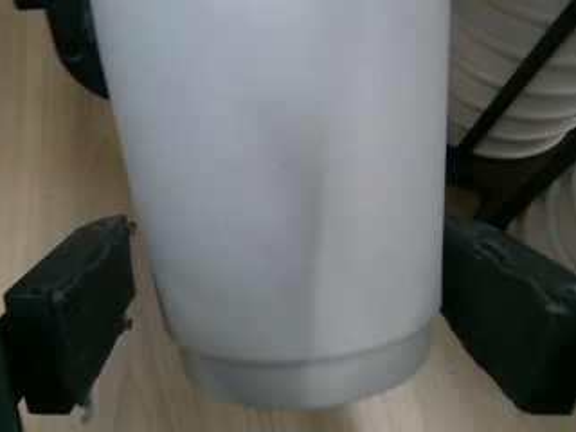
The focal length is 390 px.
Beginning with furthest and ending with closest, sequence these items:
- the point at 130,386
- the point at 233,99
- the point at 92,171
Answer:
the point at 92,171 > the point at 130,386 > the point at 233,99

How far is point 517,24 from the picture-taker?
0.14 m

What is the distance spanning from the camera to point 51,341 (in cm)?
6.0

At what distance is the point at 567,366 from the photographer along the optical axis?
6.6cm

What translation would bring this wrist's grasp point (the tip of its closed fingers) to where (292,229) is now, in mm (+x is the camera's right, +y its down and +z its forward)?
(3, -4, -52)

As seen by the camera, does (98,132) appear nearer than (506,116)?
No

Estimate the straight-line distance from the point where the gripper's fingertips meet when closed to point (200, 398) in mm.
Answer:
85

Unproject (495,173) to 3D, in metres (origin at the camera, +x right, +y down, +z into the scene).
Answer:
(0.098, -0.020, 0.196)

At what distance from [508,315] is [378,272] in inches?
1.01

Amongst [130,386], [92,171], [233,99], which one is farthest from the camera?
[92,171]

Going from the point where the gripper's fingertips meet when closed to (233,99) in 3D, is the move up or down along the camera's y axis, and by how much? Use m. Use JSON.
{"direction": "up", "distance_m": 0.023}

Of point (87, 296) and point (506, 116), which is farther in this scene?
point (506, 116)

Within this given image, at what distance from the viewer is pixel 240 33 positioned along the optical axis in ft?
0.17

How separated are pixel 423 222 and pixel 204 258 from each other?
3.8 cm

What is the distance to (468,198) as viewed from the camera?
0.662ft

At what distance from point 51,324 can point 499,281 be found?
77 millimetres

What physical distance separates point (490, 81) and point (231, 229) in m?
0.14

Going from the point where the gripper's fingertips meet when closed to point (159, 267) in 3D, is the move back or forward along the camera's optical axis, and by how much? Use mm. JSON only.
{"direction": "back", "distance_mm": 44}

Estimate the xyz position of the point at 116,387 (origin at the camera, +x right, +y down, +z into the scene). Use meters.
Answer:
(-0.070, 0.070, 0.153)

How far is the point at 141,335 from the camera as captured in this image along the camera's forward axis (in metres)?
0.16

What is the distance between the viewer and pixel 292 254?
62mm

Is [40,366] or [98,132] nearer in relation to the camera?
[40,366]

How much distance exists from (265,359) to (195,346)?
13 millimetres

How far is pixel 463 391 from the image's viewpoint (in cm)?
16.1

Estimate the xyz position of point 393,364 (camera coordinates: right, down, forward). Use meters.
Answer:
(0.018, 0.026, 0.071)

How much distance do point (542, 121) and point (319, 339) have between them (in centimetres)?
16.0

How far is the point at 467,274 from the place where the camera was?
80mm
